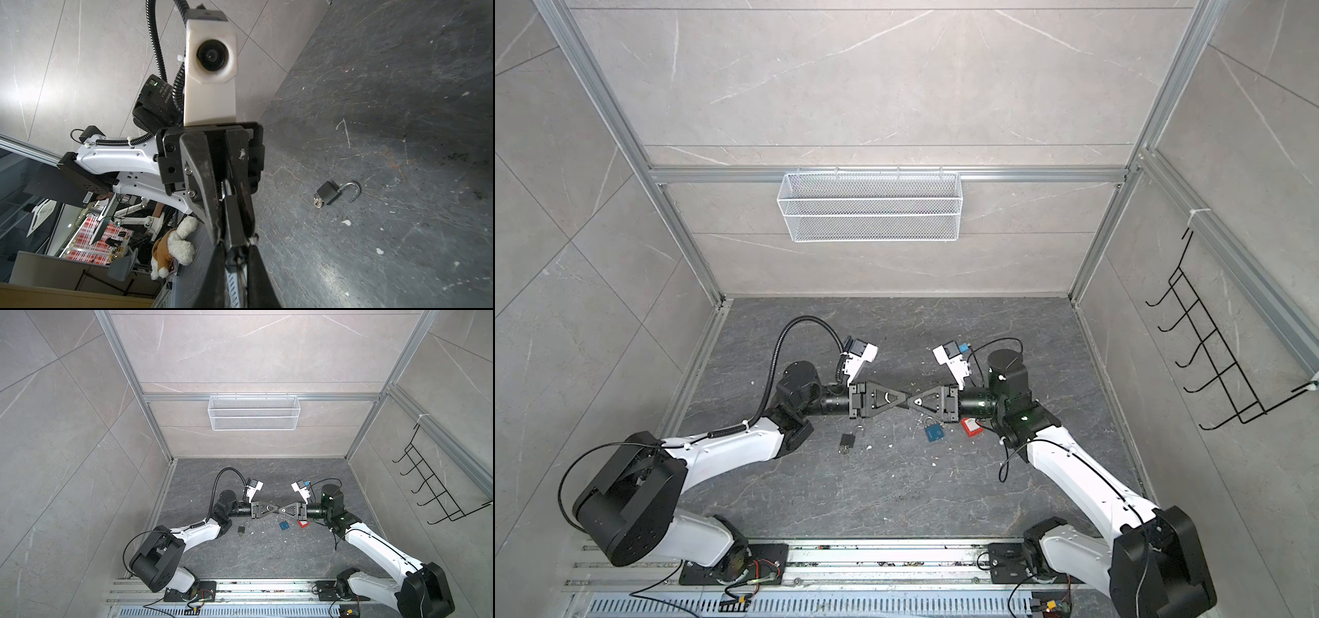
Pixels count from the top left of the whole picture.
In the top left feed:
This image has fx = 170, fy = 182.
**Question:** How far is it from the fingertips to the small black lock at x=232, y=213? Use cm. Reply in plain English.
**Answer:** Distance from the fingertips to the small black lock at x=232, y=213: 1.9 cm.

